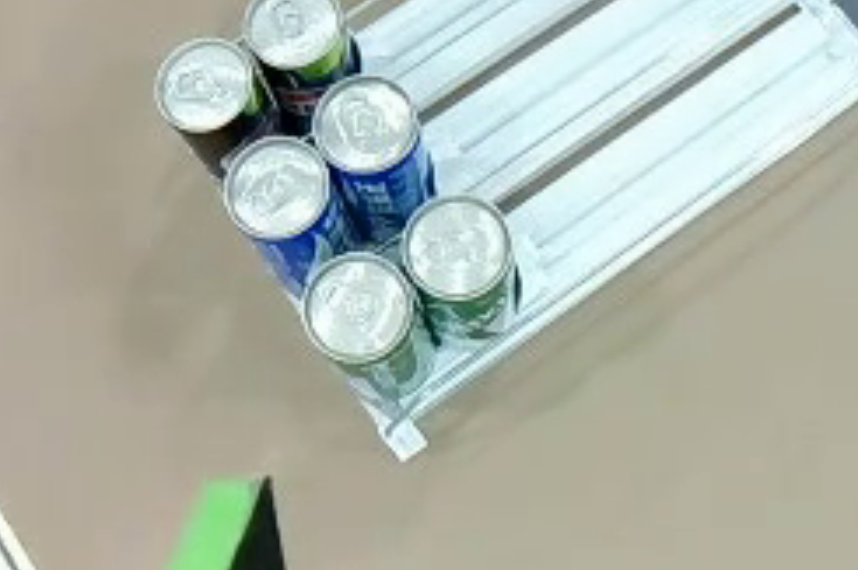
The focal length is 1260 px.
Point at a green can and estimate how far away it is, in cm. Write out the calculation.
Position in the image: (464, 267)
Opposite edges: (411, 278), (513, 256)
Span in the image = √((513 - 411)² + (278 - 256)²) = 104 px
Real span ≈ 4.9 cm
Distance from the camera = focal length · real span / span in the image = 1260 · 4.9 / 104 = 59.4 cm
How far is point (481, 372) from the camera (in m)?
0.706
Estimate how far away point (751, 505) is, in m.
0.687
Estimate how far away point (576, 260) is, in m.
0.724
